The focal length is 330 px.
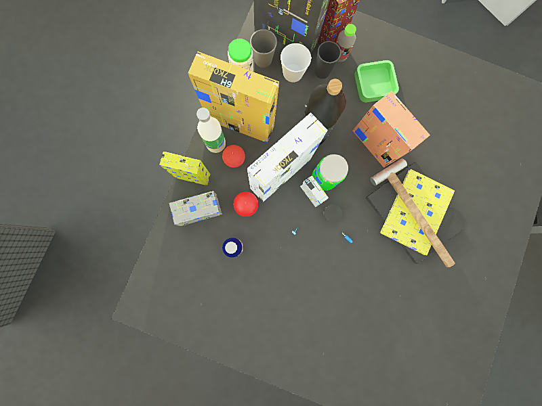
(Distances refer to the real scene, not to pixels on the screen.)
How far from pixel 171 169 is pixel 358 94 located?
61.9cm

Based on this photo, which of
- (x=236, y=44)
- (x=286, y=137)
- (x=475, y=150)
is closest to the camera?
(x=286, y=137)

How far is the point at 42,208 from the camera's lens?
1749 mm

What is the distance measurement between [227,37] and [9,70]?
3.959ft

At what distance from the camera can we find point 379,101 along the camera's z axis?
33.33 inches

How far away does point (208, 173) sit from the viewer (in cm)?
97.2

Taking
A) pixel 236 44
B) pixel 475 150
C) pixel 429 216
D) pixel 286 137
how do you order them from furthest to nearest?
pixel 475 150
pixel 429 216
pixel 236 44
pixel 286 137

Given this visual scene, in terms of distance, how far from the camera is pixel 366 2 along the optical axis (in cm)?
195.9

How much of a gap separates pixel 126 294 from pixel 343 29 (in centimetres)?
100.0

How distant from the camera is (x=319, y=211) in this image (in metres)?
1.001

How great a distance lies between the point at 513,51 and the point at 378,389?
2064mm

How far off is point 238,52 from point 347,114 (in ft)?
1.239

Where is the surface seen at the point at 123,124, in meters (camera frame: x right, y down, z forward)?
(-0.802, -0.426, 1.819)

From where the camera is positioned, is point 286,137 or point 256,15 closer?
point 286,137

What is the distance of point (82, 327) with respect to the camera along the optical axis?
1683mm

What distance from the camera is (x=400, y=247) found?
99.6cm

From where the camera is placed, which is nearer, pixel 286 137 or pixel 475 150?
pixel 286 137

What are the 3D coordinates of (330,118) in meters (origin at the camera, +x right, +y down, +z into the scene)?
(0.142, -0.202, 0.794)

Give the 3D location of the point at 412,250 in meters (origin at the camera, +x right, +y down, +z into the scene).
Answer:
(0.412, 0.137, 0.974)

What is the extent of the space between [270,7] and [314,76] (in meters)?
0.235

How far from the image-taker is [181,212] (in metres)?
0.914

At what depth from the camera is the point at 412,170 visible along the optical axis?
989 millimetres

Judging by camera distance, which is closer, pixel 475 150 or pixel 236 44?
pixel 236 44
